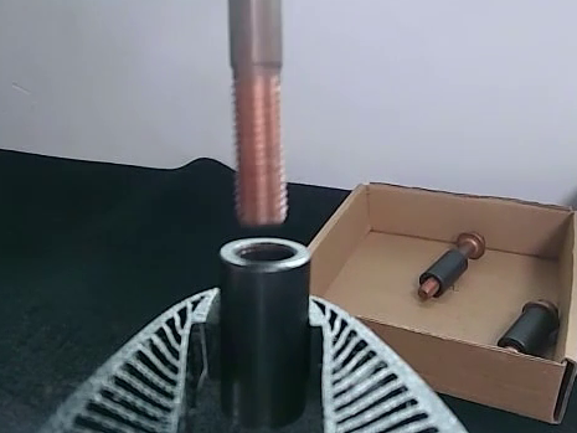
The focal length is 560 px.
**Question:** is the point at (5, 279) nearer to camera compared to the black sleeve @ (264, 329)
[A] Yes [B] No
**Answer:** [B]

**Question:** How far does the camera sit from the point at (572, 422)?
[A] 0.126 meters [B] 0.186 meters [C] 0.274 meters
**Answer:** [C]

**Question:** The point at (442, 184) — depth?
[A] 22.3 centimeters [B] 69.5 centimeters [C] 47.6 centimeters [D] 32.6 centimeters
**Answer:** [C]

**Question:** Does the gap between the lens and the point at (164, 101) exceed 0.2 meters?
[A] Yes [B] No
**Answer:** [A]

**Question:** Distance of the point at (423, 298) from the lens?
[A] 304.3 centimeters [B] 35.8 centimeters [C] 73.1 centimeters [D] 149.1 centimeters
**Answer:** [B]

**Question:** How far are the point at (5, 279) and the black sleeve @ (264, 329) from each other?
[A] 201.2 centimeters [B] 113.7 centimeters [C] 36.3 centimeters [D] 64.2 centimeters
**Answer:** [C]

